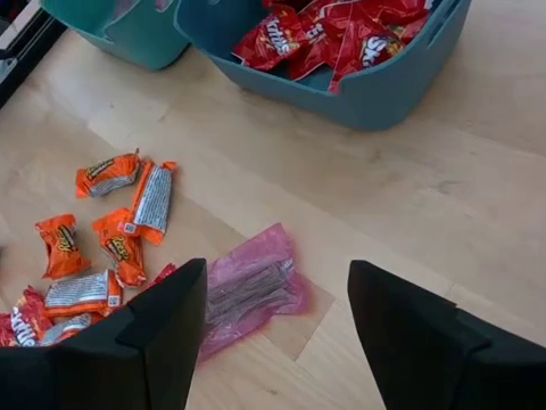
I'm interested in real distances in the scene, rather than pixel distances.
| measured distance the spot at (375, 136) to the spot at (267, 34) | 14 centimetres. |
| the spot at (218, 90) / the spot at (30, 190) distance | 25 centimetres. |
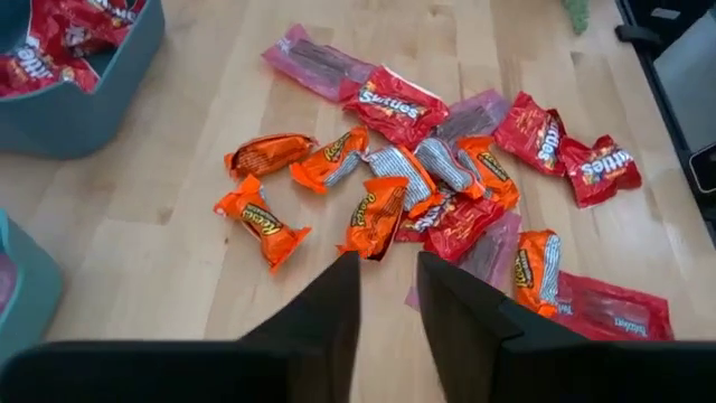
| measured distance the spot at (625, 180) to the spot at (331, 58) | 30 centimetres. |
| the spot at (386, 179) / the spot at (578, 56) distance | 32 centimetres. |
